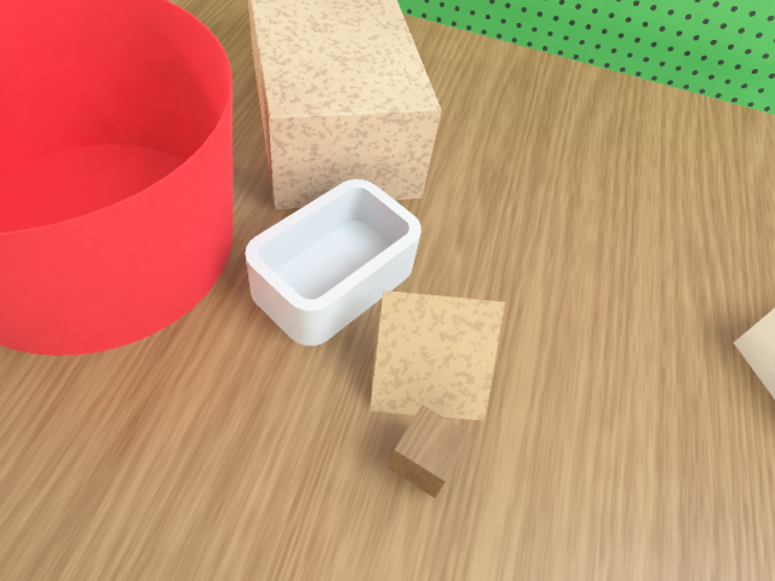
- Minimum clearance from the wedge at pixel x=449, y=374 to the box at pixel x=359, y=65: 10.1 cm
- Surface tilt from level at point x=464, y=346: 51°
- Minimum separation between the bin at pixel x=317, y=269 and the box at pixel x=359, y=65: 1.2 cm
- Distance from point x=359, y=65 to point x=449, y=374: 18.5 cm
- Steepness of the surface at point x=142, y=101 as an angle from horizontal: 84°
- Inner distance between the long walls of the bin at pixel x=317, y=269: 4.4 cm
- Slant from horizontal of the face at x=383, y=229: 89°
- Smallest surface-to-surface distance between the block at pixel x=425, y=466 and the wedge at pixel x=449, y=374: 0.6 cm
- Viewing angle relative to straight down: 36°
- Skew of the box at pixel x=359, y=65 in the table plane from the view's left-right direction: 78°
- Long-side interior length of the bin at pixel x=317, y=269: 7.6 cm
